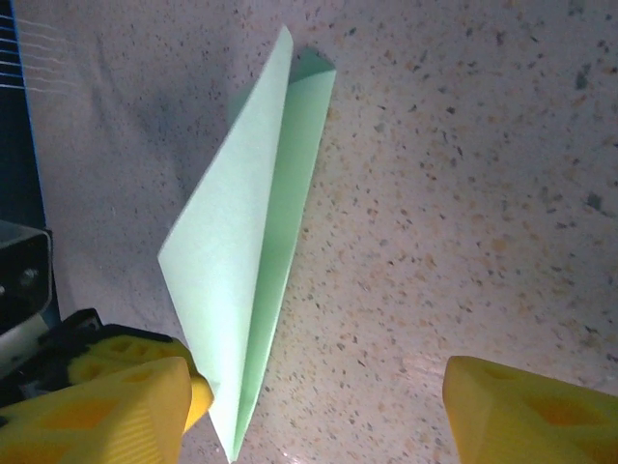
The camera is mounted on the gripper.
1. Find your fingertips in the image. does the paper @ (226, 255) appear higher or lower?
higher
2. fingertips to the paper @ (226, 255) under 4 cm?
no
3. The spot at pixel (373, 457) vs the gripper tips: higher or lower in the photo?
lower
